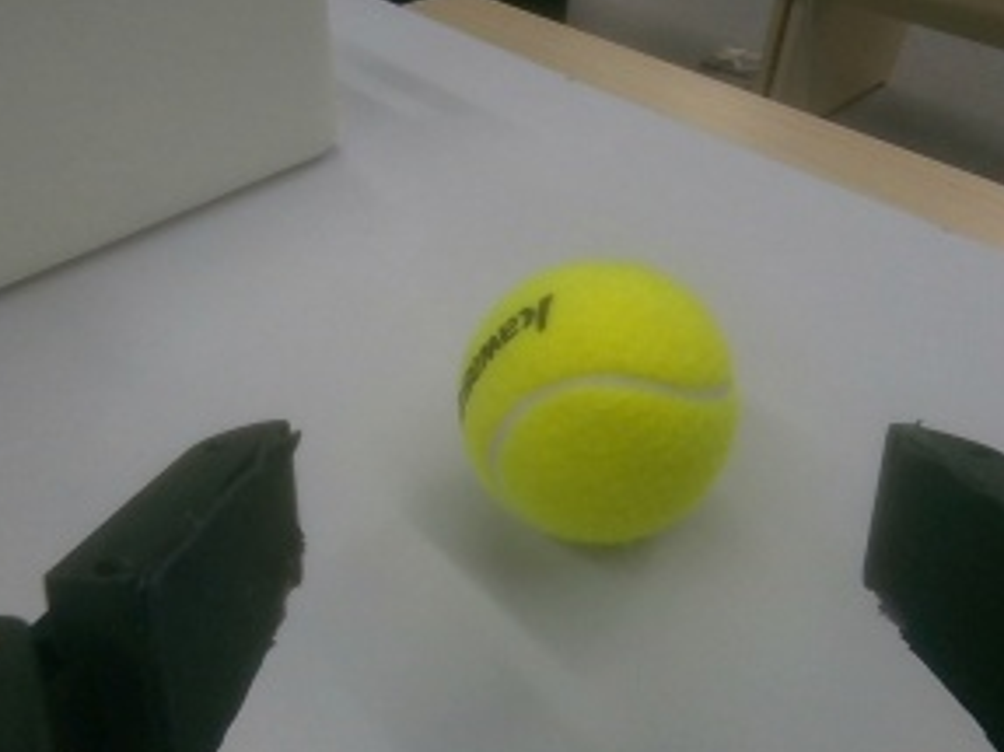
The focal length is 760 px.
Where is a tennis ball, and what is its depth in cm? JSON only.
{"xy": [596, 403], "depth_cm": 15.4}
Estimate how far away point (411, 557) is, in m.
0.194
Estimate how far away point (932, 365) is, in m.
0.245
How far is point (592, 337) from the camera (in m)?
0.156
